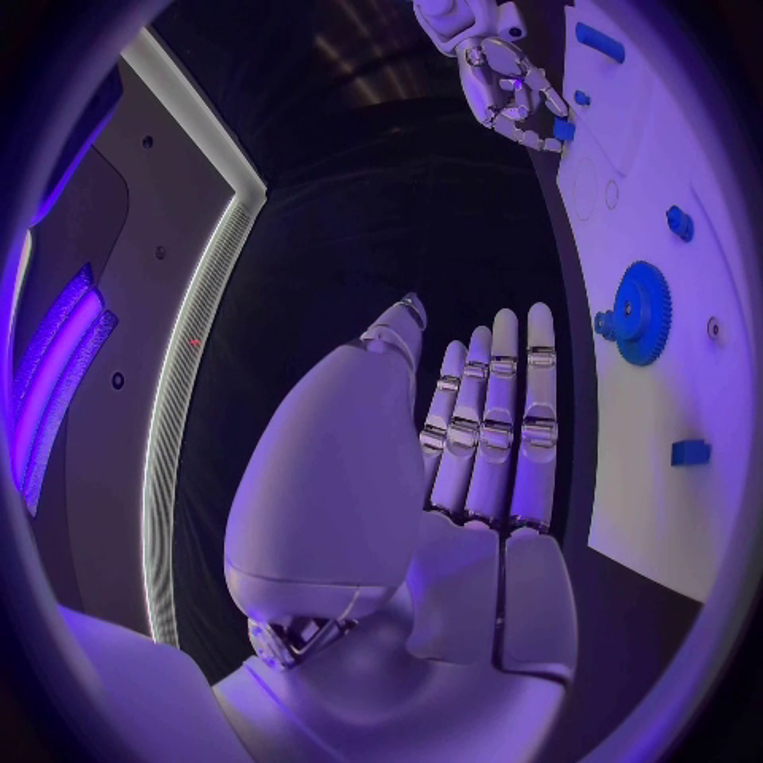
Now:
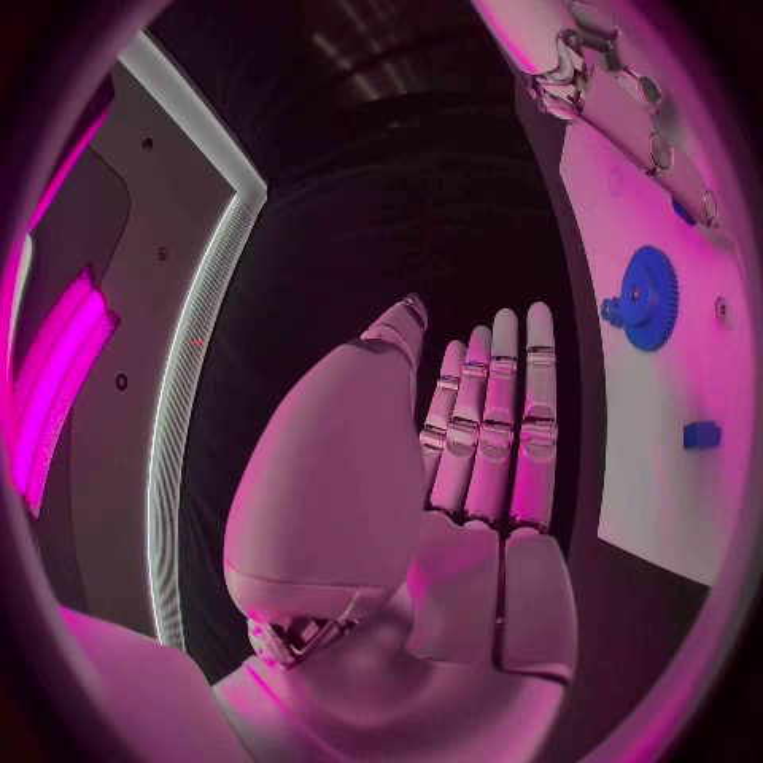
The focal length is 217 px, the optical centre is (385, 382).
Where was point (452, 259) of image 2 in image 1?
[449, 263]
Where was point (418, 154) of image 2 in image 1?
[417, 159]
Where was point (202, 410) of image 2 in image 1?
[199, 410]
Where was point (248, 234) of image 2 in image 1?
[247, 235]
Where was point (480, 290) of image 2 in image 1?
[478, 294]
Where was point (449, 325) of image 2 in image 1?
[447, 326]
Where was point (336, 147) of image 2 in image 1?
[335, 149]
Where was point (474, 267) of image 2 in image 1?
[471, 272]
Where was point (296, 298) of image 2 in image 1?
[294, 299]
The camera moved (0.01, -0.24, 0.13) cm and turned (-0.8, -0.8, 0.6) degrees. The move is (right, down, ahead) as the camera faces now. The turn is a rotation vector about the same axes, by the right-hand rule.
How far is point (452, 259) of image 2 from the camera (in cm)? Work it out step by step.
In image 1: (449, 263)
Lens distortion: too large to triangulate
Estimated depth ~ 63.3 cm
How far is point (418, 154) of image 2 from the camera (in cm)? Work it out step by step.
In image 1: (417, 159)
Lens distortion: too large to triangulate
Estimated depth ~ 84.0 cm
